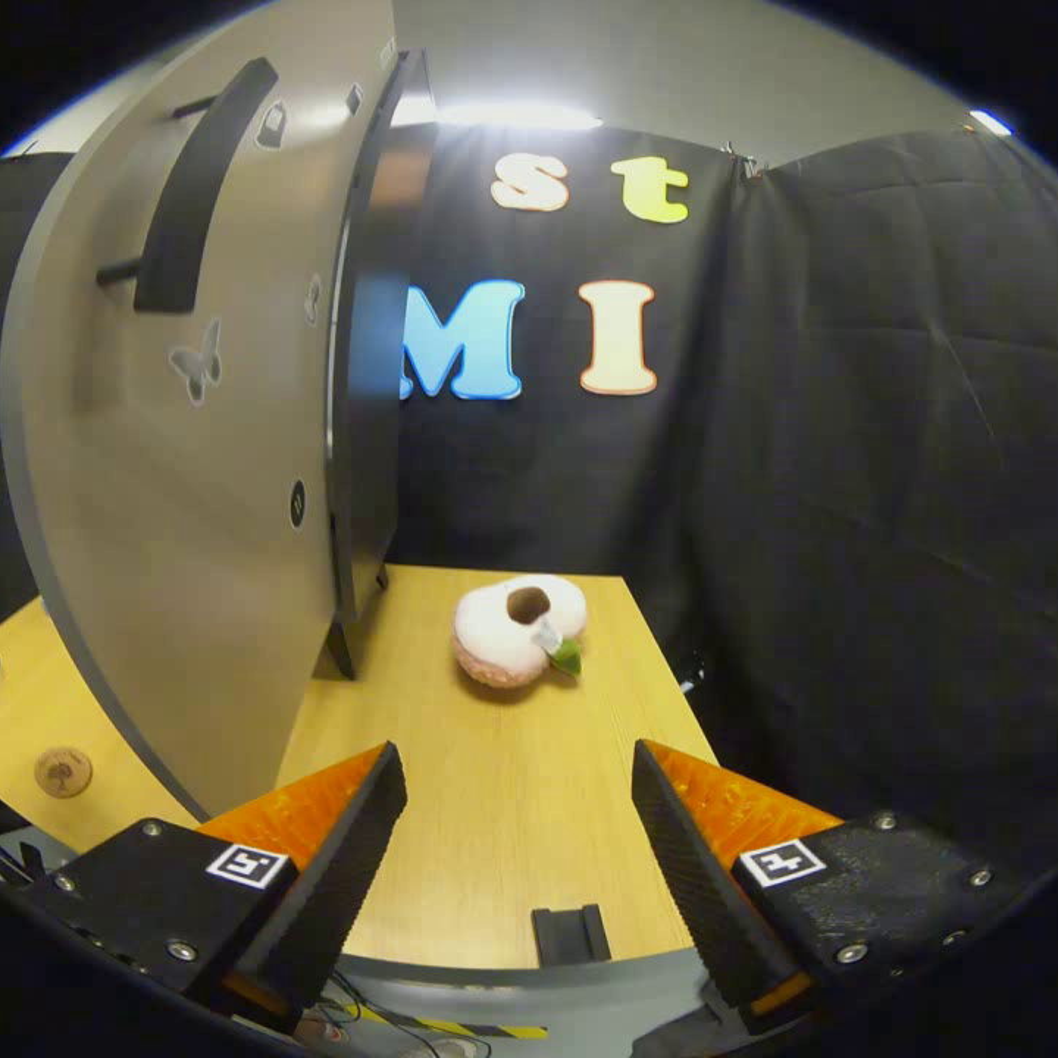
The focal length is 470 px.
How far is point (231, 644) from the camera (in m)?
0.23
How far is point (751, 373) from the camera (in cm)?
79.0
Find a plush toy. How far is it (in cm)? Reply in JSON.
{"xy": [520, 634], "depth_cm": 51.1}
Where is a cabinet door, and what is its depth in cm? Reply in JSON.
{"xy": [193, 440], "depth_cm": 17.9}
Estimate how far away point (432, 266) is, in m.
0.80
